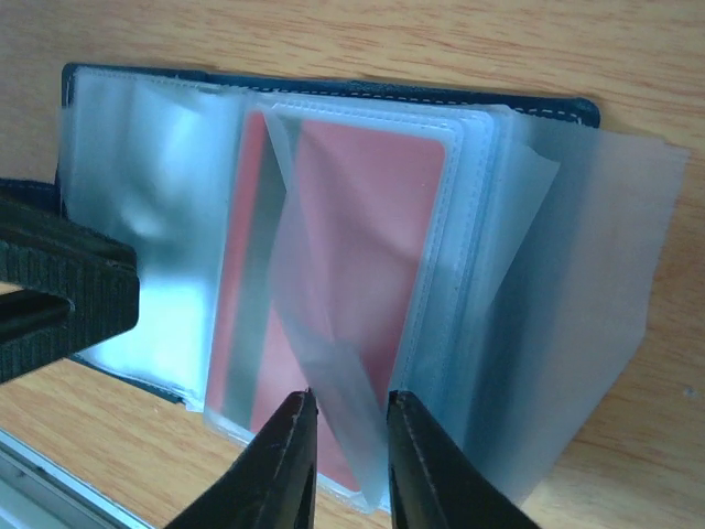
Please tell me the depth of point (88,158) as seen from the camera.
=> 13.3 centimeters
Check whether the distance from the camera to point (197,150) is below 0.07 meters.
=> Nope
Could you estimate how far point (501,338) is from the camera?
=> 9.6 centimeters
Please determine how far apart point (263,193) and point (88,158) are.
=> 6.5 centimeters
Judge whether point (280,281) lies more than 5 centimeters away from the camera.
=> Yep
